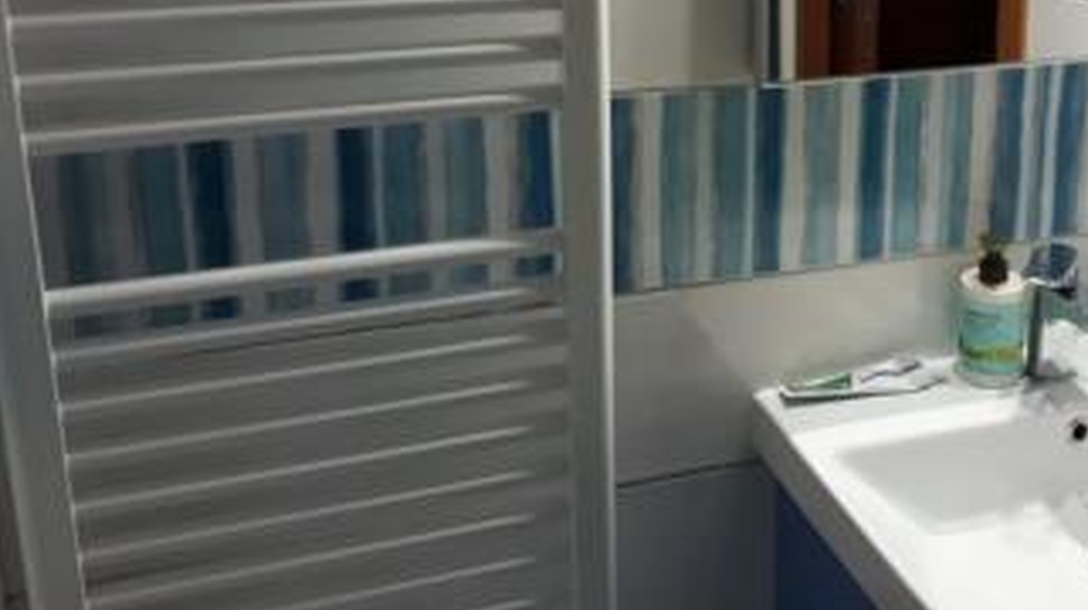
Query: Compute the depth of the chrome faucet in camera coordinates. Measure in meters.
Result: 2.03 m.
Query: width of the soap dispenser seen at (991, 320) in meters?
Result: 0.07 m.
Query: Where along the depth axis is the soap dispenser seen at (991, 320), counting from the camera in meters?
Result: 1.94 m.
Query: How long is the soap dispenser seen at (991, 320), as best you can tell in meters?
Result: 0.15 m.
